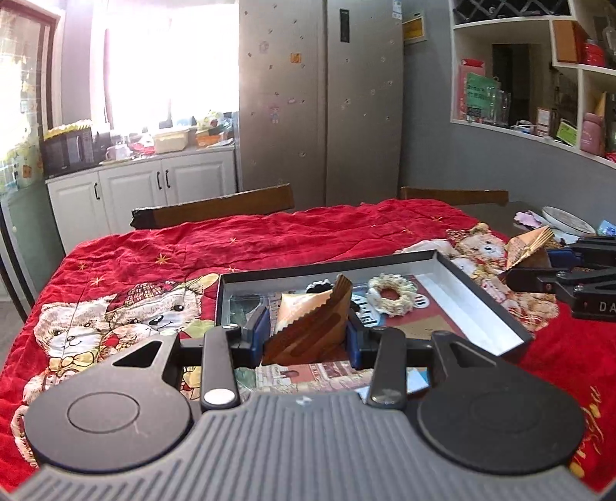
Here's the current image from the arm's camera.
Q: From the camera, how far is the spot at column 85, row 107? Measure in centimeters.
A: 148.0
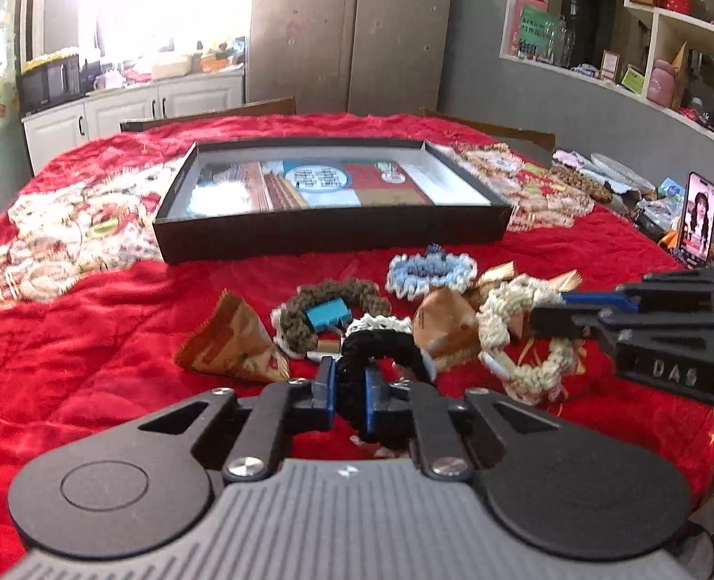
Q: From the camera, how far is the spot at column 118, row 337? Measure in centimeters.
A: 19.1
